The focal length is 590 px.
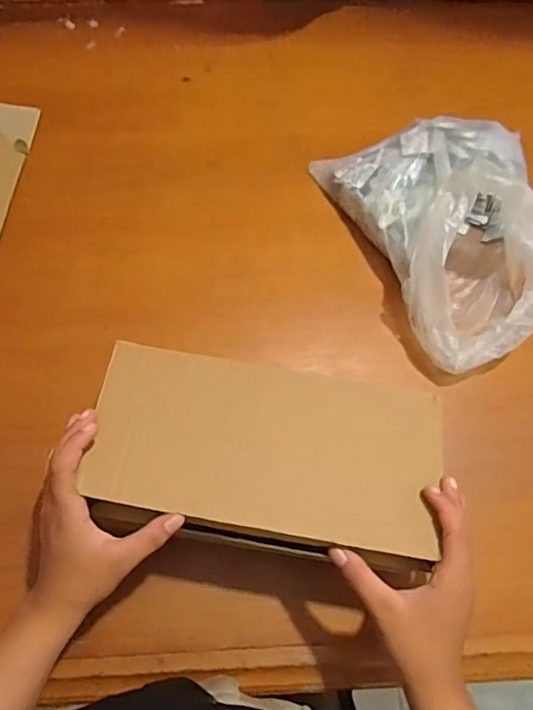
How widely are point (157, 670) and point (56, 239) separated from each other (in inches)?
17.31

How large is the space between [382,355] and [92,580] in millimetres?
353

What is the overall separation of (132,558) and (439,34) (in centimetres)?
72.7

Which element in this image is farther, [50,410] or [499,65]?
[499,65]

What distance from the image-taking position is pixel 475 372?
60.8 centimetres

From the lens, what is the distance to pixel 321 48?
0.76m

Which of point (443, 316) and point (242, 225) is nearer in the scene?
point (443, 316)

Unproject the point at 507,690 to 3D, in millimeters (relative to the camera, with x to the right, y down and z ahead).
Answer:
(490, 687, 1187)

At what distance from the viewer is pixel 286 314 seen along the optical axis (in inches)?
24.59

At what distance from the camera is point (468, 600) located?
0.41 m

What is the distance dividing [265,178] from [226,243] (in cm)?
8.9

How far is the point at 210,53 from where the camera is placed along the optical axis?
739 mm

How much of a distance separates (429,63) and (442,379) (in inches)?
15.74

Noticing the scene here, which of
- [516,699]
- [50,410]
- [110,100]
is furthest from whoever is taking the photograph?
[516,699]

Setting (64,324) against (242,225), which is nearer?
(64,324)

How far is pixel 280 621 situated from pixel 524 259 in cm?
41.7

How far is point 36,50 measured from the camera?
2.365 ft

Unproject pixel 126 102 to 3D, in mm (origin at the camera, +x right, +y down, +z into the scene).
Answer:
(-163, -286, 697)

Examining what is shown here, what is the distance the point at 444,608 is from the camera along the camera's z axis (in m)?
0.40

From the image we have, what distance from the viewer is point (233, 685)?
0.41 m

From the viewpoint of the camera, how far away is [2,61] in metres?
0.71

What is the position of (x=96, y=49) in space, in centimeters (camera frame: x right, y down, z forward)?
(-20.4, -35.9, 72.5)

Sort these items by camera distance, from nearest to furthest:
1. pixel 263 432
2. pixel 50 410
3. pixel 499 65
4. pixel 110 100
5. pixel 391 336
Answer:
1. pixel 263 432
2. pixel 50 410
3. pixel 391 336
4. pixel 110 100
5. pixel 499 65
